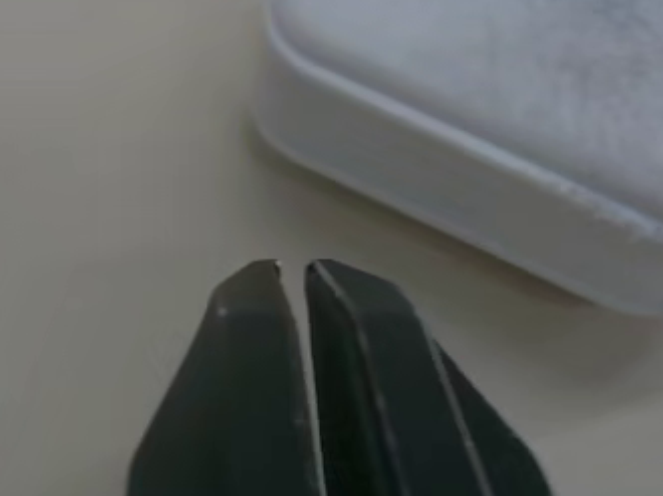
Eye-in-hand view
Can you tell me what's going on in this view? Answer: A gripper's two dark fingers reach up from the bottom of the view, their tips close together. Beyond them, a pale grey object with rounded edges lies on a plain beige surface, partly cut off at the upper right.
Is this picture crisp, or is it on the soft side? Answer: Soft and rather blurry.
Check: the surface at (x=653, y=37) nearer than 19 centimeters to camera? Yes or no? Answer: yes
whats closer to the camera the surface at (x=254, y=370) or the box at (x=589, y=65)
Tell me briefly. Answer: The surface at (x=254, y=370) is closer to the camera.
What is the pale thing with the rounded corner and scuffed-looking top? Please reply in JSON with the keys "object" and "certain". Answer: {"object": "a pale grey, box-like item with rounded edges, exact identity unclear", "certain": false}
